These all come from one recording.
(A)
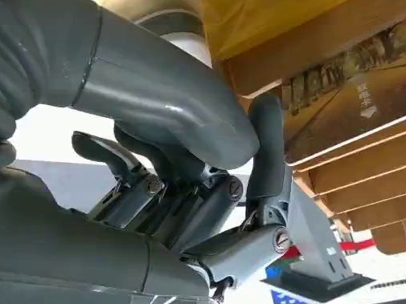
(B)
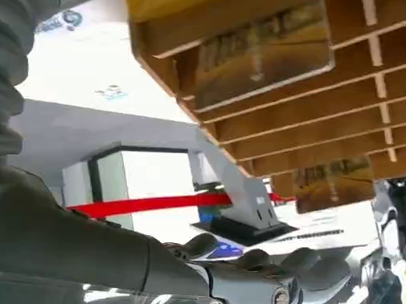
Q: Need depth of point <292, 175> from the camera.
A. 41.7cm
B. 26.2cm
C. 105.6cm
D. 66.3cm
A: B. 26.2cm
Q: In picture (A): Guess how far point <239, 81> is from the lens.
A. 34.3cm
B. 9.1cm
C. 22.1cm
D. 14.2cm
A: D. 14.2cm
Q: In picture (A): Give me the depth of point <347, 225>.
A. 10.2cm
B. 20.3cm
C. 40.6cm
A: B. 20.3cm
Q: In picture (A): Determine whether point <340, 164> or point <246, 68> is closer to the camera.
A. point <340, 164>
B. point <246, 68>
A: B. point <246, 68>
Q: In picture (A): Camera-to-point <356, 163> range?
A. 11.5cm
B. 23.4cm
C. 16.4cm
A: C. 16.4cm
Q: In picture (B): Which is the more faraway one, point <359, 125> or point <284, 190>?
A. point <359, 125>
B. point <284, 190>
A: B. point <284, 190>
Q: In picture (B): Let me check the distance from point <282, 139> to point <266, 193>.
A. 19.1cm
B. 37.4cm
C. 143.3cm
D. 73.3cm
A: C. 143.3cm
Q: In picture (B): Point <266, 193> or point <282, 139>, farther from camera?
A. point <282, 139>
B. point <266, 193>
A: B. point <266, 193>
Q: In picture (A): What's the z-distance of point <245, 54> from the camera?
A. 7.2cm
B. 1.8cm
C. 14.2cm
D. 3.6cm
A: C. 14.2cm
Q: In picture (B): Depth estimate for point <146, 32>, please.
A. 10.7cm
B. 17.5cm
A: B. 17.5cm
